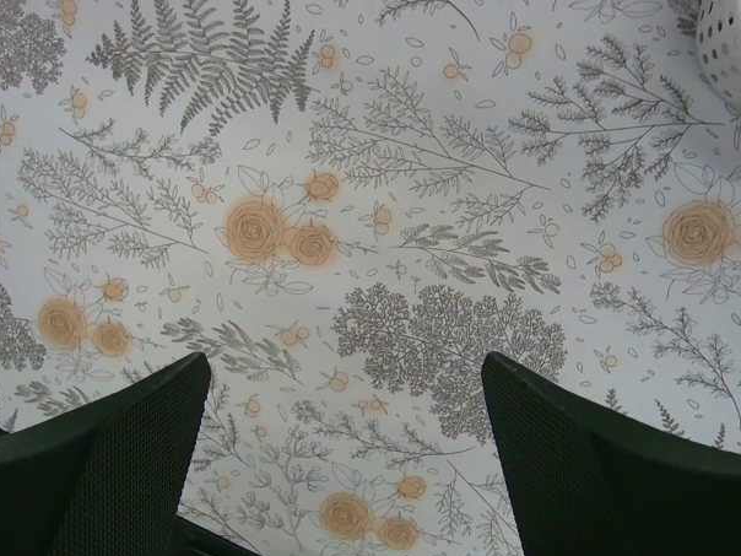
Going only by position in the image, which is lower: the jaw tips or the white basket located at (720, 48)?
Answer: the jaw tips
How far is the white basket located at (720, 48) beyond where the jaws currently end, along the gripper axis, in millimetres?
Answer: 168 mm
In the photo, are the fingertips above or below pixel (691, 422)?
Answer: above
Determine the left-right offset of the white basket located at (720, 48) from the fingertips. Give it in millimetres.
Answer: right by 186 mm
